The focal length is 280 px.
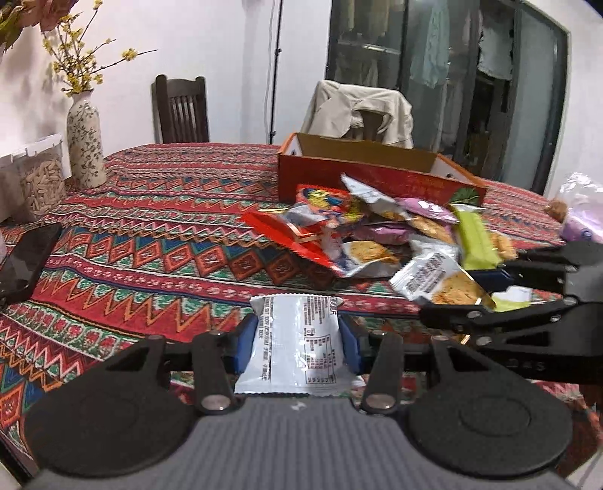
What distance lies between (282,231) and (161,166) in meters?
0.442

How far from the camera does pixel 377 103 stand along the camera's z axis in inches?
47.52

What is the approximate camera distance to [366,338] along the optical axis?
106 mm

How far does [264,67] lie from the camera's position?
1665mm

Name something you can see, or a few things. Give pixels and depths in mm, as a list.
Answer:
- red cardboard box (377, 177): 364 mm
- white wrapper (298, 347): 125 mm

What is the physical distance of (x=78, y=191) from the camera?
1.305 feet

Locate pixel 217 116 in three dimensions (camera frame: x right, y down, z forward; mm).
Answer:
(-458, -754, 1397)

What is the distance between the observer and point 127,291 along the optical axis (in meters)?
0.214

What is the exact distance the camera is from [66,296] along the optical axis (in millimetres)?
192

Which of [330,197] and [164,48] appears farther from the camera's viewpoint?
[164,48]

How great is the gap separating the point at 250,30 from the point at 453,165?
6.012 feet

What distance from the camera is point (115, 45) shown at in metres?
0.473

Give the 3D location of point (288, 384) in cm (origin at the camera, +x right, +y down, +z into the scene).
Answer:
(-0.5, 5.7, 11.1)

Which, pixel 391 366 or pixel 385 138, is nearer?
pixel 391 366

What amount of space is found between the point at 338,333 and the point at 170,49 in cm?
110.5

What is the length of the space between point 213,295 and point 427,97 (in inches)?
108.45

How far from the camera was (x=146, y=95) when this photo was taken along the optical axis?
0.701m

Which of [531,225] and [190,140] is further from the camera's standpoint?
[190,140]
